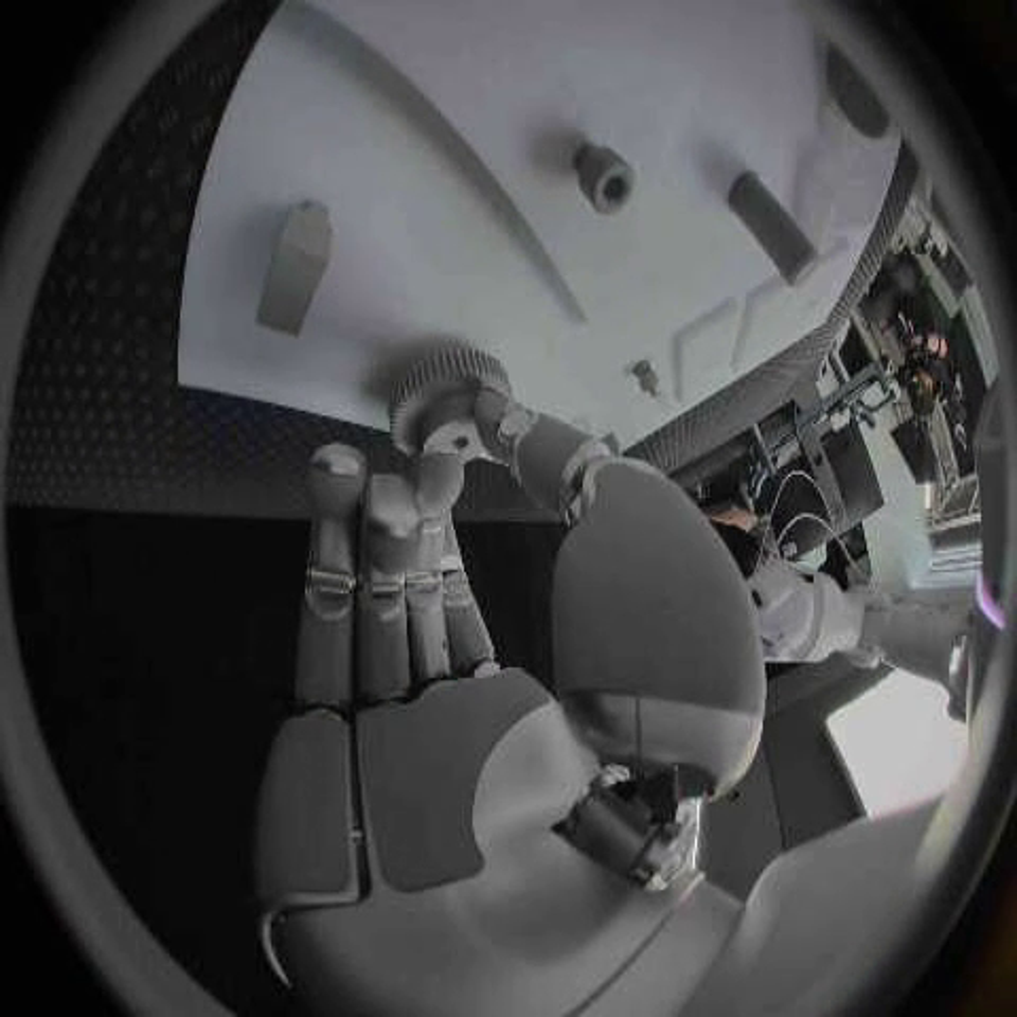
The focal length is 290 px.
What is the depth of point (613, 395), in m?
0.210
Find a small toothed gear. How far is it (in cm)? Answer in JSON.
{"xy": [450, 376], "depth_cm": 11.5}
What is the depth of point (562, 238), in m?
0.085
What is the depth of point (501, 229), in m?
0.080
